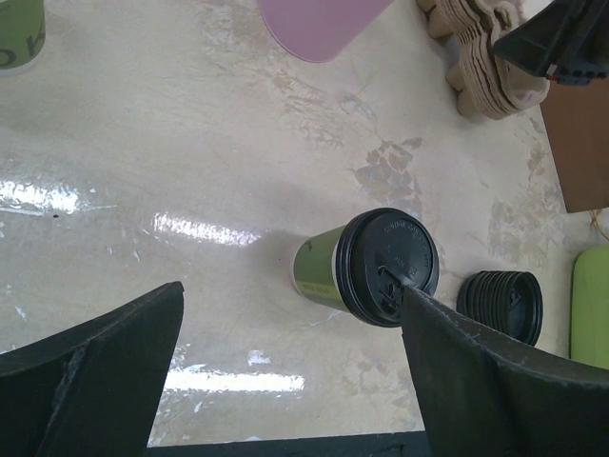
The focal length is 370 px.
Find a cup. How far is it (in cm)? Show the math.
Pixel: (352, 268)
Edges: (349, 312), (390, 209)
Size in the image = sqrt((390 - 349)**2 + (312 - 209)**2) = 111 px
Real size ~ 8.0 cm
Distance = focal length * real size / size in the image = 370 * 8.0 / 111 = 26.7 cm
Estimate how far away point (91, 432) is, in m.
0.09
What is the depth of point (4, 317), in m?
0.25
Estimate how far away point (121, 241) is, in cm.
28.7
